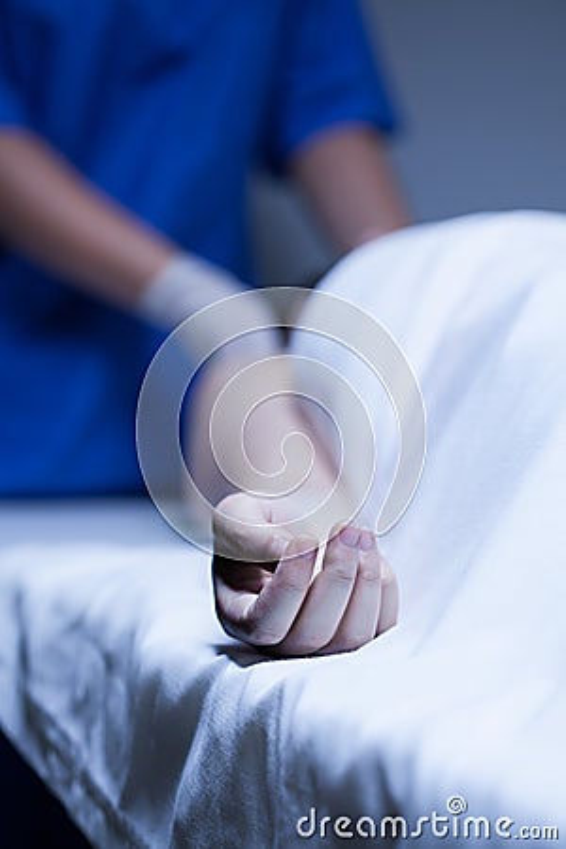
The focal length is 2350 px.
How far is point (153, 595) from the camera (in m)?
1.67
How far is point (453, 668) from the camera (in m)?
1.35
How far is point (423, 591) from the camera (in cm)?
148.8
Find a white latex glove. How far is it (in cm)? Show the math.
Position in the image: (217, 321)
Edges: (149, 282), (280, 344)
Apparent span = sqrt((280 - 149)**2 + (344 - 282)**2) = 145 px
True span ~ 14.0 cm
Depth = focal length * true span / apparent span = 2350 * 14.0 / 145 = 226.9 cm
